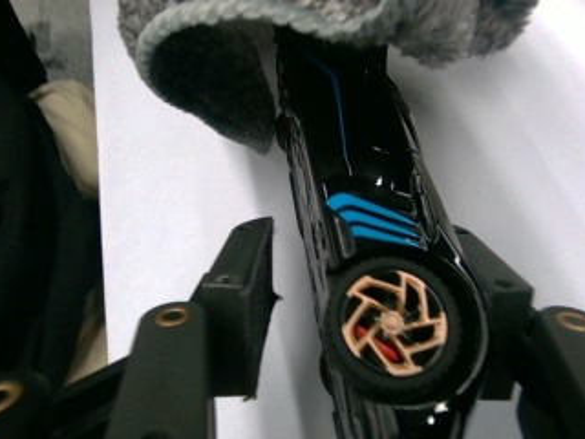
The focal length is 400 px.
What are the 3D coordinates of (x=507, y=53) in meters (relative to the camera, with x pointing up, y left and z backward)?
(0.073, -0.095, -0.171)

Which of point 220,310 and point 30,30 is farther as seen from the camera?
point 30,30

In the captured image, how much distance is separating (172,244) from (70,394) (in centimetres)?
8.7

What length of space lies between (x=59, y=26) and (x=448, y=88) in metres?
1.496

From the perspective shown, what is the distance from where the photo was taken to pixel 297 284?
0.135 m

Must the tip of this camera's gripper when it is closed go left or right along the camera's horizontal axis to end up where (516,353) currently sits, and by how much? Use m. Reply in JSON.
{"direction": "right", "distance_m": 0.025}

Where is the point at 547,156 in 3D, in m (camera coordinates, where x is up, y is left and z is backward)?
(0.024, -0.097, -0.146)

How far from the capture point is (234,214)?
0.492ft

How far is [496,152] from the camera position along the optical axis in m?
0.150

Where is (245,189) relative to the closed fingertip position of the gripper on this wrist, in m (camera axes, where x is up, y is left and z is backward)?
(0.018, 0.031, -0.043)

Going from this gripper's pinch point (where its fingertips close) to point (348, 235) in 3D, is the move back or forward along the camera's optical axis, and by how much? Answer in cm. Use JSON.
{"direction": "back", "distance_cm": 3.5}

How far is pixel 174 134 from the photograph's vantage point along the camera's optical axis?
6.73 inches

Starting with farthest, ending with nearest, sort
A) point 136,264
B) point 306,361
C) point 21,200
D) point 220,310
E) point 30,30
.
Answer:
point 30,30, point 21,200, point 136,264, point 306,361, point 220,310

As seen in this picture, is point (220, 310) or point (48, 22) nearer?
point (220, 310)

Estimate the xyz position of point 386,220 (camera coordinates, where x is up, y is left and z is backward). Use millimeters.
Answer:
(0, -19, -78)

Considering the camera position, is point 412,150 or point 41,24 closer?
point 412,150

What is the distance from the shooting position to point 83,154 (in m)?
0.305

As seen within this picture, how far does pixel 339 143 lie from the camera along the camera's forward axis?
9.0 centimetres

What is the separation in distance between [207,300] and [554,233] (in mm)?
122

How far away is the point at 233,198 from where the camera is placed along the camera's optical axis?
0.153m

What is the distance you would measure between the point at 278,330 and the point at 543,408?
82mm

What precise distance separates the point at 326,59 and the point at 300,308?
3.00 inches

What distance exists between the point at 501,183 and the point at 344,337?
4.26 inches

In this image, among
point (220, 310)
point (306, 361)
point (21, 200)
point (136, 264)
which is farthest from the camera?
point (21, 200)

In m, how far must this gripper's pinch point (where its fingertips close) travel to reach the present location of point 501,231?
0.064

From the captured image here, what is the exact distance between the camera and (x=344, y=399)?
0.240ft

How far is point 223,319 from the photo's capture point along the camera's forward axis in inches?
2.84
